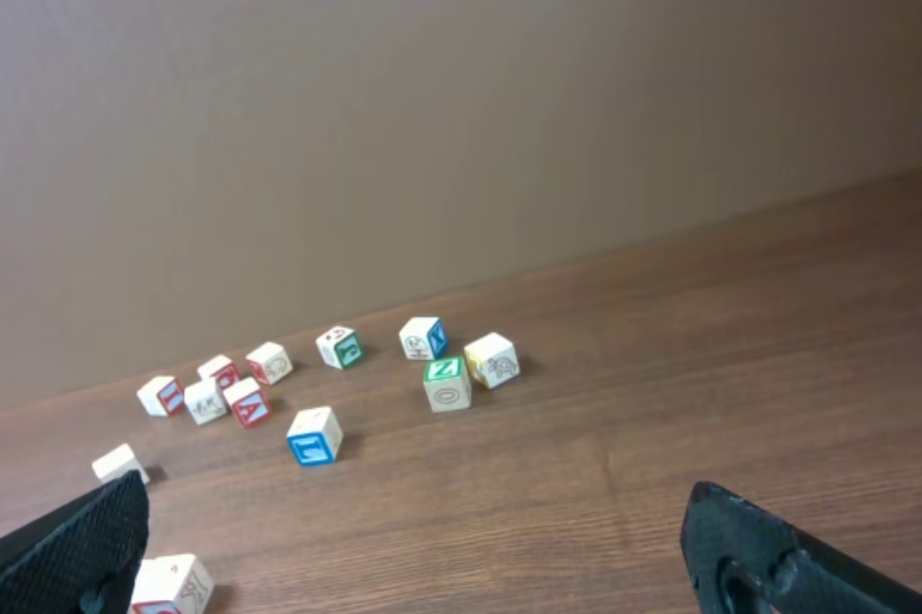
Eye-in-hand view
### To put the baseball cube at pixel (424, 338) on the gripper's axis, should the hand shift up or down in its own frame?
down

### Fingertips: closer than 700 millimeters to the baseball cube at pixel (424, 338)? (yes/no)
yes

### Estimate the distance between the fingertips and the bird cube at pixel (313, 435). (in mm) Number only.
336

